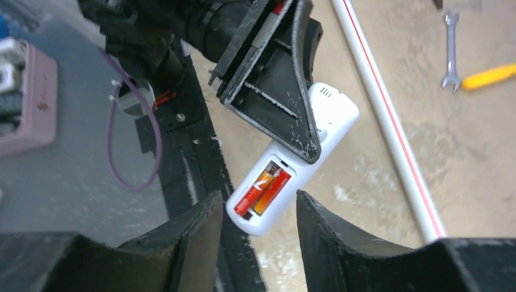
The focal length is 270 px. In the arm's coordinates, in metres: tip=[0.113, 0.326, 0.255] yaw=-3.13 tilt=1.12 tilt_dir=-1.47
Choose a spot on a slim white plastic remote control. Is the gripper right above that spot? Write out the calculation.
Slim white plastic remote control: at (280, 174)
Going straight down, the gripper lands at: (275, 207)
Offset right in the picture: about 0.005 m
Offset up in the picture: about 0.025 m
Picture right, in the arm's axes = (cos(yaw), sin(yaw)) = (cos(-3.13), sin(-3.13)) = (-1.000, -0.012)
Picture up, in the arm's axes = (-sin(yaw), cos(yaw)) = (0.012, -1.000)
Move = offset right * picture right + offset up * picture up = 0.005 * (-1.000, -0.012) + 0.025 * (0.012, -1.000) = (-0.005, -0.025) m
Goal = tip + move = (0.113, 0.326) + (-0.005, -0.025) = (0.108, 0.301) m
Length of the move = sqrt((-0.005)^2 + (-0.025)^2) = 0.025 m
Lined up (within 0.02 m)? 0.025 >= 0.02, so no
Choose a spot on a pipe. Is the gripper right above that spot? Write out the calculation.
Pipe: at (432, 230)
Going straight down, the gripper lands at: (275, 207)
Offset right in the picture: about 0.175 m
Offset up in the picture: about -0.020 m
Picture right, in the arm's axes = (cos(yaw), sin(yaw)) = (cos(-3.13), sin(-3.13)) = (-1.000, -0.012)
Picture up, in the arm's axes = (-sin(yaw), cos(yaw)) = (0.012, -1.000)
Move = offset right * picture right + offset up * picture up = 0.175 * (-1.000, -0.012) + (-0.020) * (0.012, -1.000) = (-0.175, 0.018) m
Goal = tip + move = (0.113, 0.326) + (-0.175, 0.018) = (-0.062, 0.344) m
Length of the move = sqrt((-0.175)^2 + 0.018^2) = 0.176 m
Lined up (within 0.02 m)? 0.176 >= 0.02, so no
